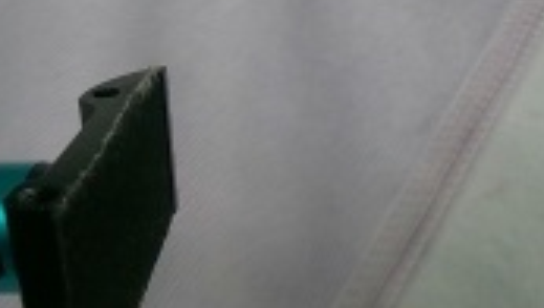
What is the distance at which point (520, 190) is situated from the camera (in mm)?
136

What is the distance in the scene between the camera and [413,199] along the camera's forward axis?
0.14m

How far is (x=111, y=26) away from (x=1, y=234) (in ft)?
0.34

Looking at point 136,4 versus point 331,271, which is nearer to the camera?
point 331,271

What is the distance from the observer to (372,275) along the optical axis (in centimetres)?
13.2

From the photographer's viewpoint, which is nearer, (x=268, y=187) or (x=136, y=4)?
(x=268, y=187)

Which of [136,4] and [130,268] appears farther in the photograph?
[136,4]

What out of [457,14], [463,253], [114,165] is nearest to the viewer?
[114,165]

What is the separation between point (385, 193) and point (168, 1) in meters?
0.08

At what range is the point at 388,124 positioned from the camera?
0.15 meters

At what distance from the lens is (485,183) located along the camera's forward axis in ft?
0.45

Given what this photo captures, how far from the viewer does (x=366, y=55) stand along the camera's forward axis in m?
0.16

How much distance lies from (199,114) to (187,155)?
10 millimetres

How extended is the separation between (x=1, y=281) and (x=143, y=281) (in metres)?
0.02

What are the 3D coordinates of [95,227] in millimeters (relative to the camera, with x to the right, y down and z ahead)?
(-19, 8, 78)

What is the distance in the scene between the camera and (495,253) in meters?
0.13

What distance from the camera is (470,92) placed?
14.8cm

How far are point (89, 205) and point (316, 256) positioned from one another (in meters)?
0.07

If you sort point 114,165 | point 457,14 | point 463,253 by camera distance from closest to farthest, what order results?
point 114,165, point 463,253, point 457,14

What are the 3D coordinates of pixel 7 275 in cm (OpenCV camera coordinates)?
(-2.8, 1.3, 7.7)

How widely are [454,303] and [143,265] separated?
0.207ft

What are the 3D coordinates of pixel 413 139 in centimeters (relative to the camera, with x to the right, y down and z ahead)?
(3.0, -0.3, 14.5)

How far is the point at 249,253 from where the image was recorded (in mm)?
138
